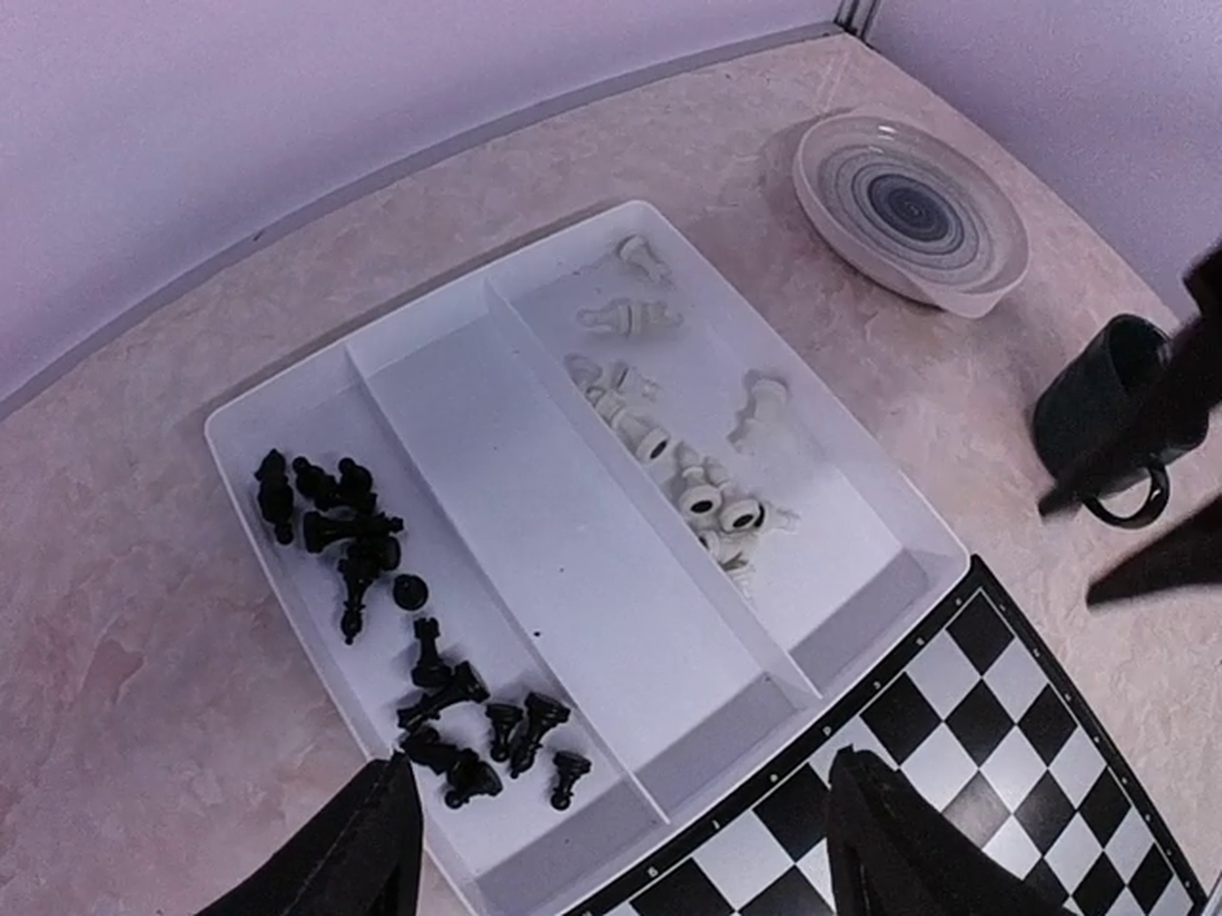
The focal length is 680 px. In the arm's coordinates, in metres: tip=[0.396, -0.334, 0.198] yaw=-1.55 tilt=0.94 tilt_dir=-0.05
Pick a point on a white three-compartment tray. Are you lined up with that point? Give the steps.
White three-compartment tray: at (575, 586)
Spot straight below the gripper: (579, 786)
Error right in the picture ≈ -0.001 m
Error up in the picture ≈ 0.089 m
Picture right, in the arm's axes = (cos(yaw), sin(yaw)) = (cos(-1.55), sin(-1.55)) = (0.021, -1.000)
Picture up, in the arm's axes = (-sin(yaw), cos(yaw)) = (1.000, 0.021)
Move = error right × picture right + error up × picture up = -0.001 × (0.021, -1.000) + 0.089 × (1.000, 0.021) = (0.089, 0.003) m
Target = tip + move = (0.396, -0.334) + (0.089, 0.003) = (0.485, -0.331) m
Length of the move = √(0.089² + 0.003²) = 0.089 m
Lined up (within 0.02 m)? 0.089 ≥ 0.02, so no
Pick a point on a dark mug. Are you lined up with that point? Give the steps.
Dark mug: at (1100, 386)
Spot straight below the gripper: (579, 786)
Error right in the picture ≈ 0.277 m
Error up in the picture ≈ 0.168 m
Picture right, in the arm's axes = (cos(yaw), sin(yaw)) = (cos(-1.55), sin(-1.55)) = (0.021, -1.000)
Picture up, in the arm's axes = (-sin(yaw), cos(yaw)) = (1.000, 0.021)
Move = error right × picture right + error up × picture up = 0.277 × (0.021, -1.000) + 0.168 × (1.000, 0.021) = (0.174, -0.273) m
Target = tip + move = (0.396, -0.334) + (0.174, -0.273) = (0.570, -0.607) m
Length of the move = √(0.174² + (-0.273)²) = 0.324 m
Lined up (within 0.02 m)? 0.324 ≥ 0.02, so no
